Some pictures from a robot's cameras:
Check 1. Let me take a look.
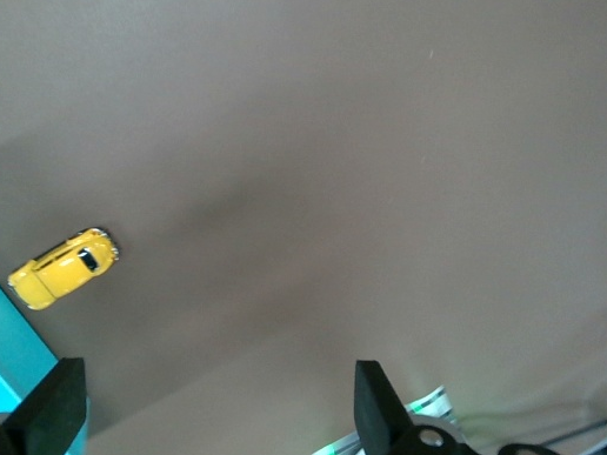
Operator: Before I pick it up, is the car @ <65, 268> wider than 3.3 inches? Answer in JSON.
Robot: {"value": false}
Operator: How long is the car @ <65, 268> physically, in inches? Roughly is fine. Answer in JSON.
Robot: {"value_in": 4}
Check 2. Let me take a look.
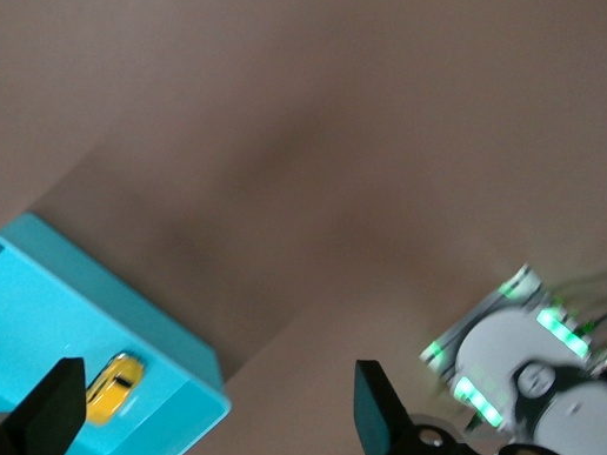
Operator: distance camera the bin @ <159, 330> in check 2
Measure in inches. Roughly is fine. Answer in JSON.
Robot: {"value_in": 21}
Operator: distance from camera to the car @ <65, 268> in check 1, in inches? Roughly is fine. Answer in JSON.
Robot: {"value_in": 18}
